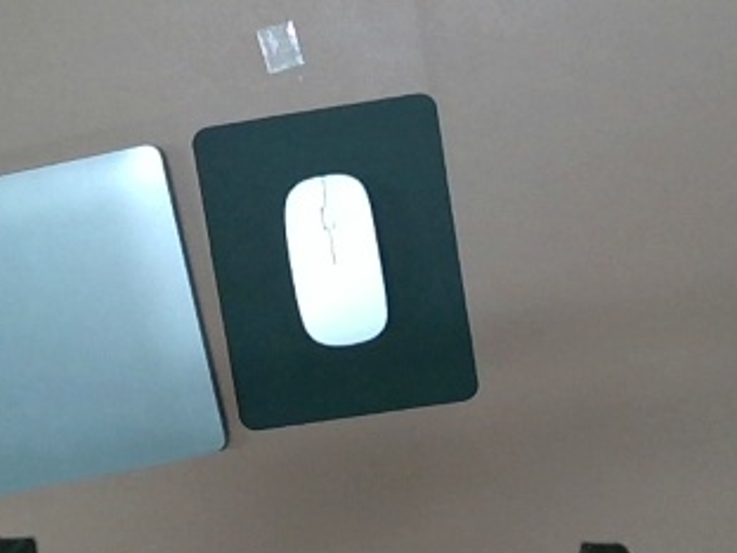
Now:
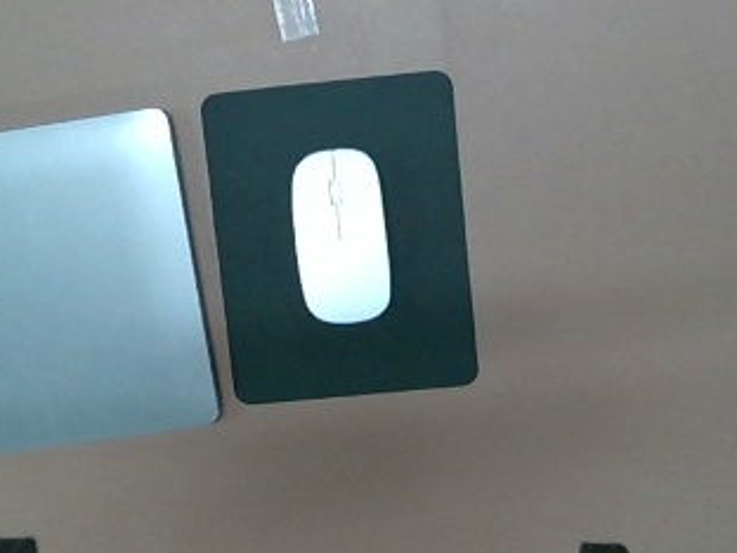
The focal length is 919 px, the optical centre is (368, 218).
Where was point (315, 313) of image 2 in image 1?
[314, 337]
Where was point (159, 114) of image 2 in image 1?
[152, 151]
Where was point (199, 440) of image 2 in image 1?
[208, 468]
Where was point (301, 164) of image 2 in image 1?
[292, 191]
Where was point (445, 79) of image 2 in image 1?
[429, 101]
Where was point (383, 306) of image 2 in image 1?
[381, 326]
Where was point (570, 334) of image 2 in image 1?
[567, 344]
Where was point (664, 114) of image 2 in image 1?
[646, 123]
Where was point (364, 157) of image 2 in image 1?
[354, 181]
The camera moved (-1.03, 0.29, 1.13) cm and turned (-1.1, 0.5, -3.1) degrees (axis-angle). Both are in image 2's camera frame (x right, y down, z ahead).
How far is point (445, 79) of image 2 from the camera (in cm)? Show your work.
Same point in image 1: (429, 101)
Lens distortion: small
Without the rotation = (429, 101) rotated by (1.1, -0.5, 3.1) degrees = (428, 86)
Disparity in x = 428 - 445 = -17 px
Pixels from centre = 428 - 368 = 60 px
Depth = (focal length · move right - pixels from centre · move ahead) / disparity = (919 · (-1.03) - 60 · 1.13) / (-17) = (-946.57 - 67.8) / (-17) = -1014.37 / (-17) = 59.7 cm
